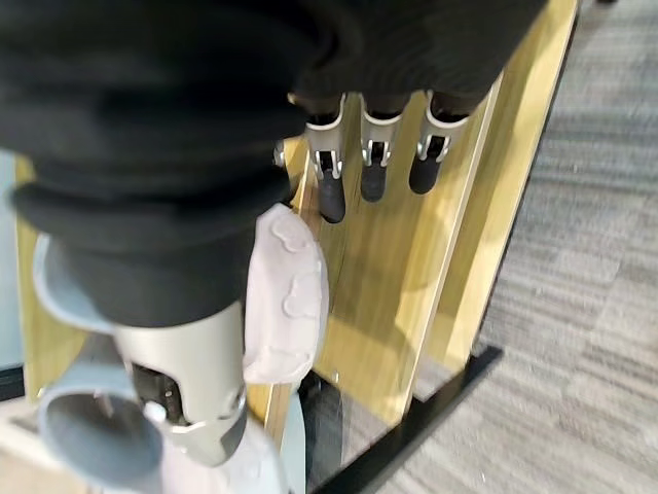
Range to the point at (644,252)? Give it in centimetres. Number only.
40.4
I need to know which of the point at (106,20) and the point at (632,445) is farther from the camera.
point at (632,445)
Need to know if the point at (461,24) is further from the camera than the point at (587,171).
no
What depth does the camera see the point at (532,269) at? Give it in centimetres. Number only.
48.9
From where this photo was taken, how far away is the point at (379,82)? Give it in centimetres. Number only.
6.7
